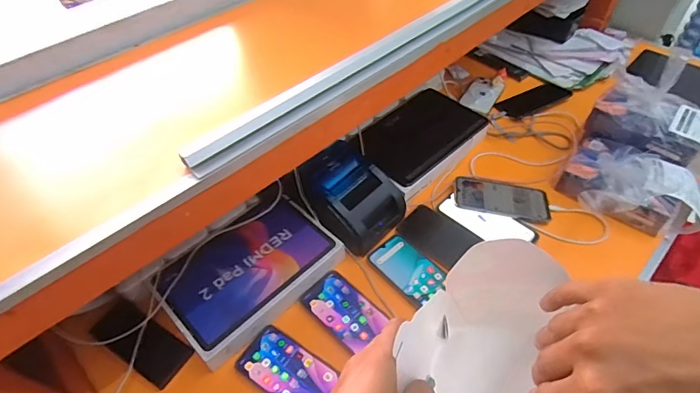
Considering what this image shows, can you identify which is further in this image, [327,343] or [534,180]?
[534,180]

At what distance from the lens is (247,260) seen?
677 millimetres

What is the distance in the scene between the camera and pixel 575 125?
90.4 centimetres

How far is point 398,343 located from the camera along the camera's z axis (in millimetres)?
283

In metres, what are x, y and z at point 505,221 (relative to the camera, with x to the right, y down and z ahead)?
(0.279, 0.046, 0.746)

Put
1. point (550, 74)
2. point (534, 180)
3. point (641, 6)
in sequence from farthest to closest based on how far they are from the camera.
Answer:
point (641, 6) → point (550, 74) → point (534, 180)

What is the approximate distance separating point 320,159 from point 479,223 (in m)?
0.314

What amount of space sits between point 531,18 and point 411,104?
1.612ft

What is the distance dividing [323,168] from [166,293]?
1.078ft

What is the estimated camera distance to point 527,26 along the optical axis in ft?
3.738

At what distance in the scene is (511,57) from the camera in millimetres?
1108

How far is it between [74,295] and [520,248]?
414 millimetres

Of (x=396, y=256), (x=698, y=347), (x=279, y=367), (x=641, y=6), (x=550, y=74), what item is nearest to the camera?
(x=698, y=347)

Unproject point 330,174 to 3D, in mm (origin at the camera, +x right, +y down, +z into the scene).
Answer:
(-34, -38, 732)

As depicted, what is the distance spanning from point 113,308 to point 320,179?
39.4 centimetres

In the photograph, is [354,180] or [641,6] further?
[641,6]

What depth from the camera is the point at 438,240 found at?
78.6 centimetres

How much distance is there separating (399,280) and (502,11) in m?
0.528

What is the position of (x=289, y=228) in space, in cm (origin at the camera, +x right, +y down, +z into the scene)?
(-10.3, 5.5, 71.0)

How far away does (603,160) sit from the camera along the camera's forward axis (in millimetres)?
744

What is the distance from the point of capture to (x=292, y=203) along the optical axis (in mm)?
755

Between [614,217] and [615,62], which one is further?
[615,62]

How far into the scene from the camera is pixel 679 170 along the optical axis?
73.0 centimetres
